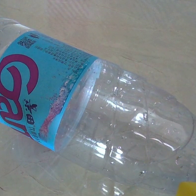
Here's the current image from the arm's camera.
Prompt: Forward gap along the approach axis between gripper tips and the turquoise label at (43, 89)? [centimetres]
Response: 3.2 centimetres.

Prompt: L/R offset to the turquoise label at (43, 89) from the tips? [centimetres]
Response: 1.8 centimetres to the left.

